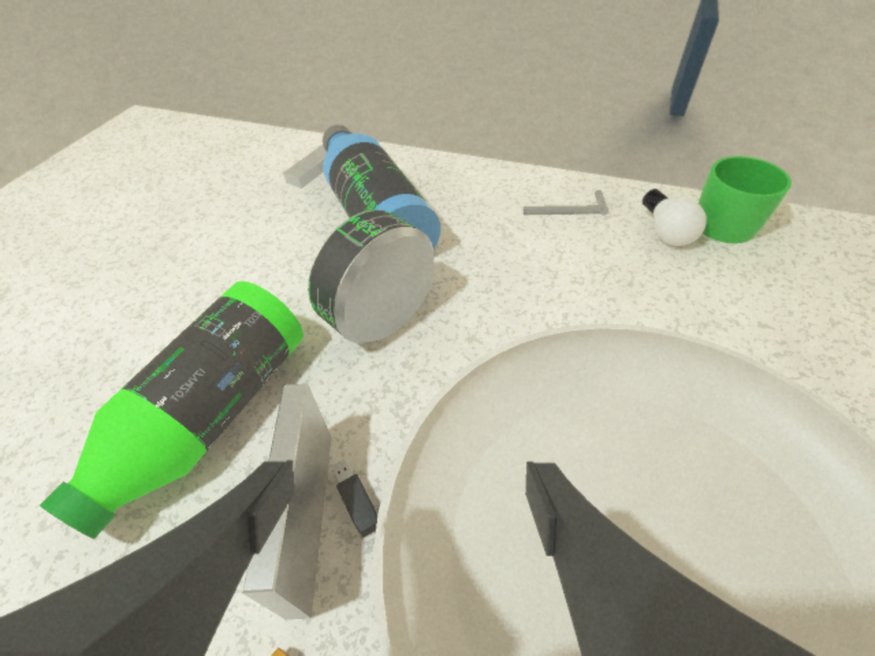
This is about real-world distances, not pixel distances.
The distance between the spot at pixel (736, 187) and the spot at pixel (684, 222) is 84 mm.
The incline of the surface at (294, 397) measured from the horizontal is 0°.
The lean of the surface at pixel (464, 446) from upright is 65°.
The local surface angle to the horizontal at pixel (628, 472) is 0°.
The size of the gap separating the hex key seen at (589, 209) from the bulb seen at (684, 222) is 27 mm.
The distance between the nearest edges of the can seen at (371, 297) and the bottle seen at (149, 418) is 12 mm.
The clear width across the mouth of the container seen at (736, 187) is 51 mm.
